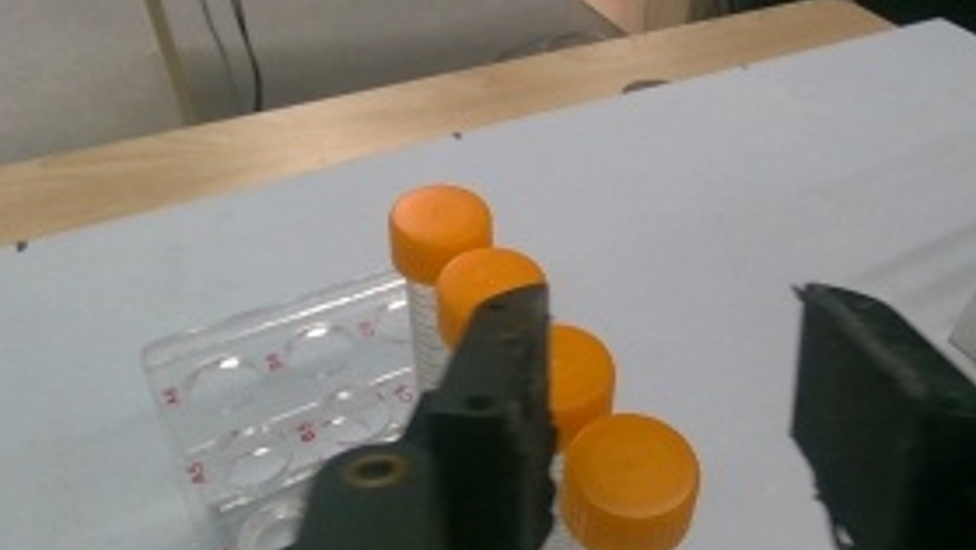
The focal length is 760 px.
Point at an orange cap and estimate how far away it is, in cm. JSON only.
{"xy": [631, 485], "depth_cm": 11.2}
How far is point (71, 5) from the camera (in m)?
2.006
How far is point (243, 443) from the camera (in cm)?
17.2
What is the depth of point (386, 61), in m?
1.908
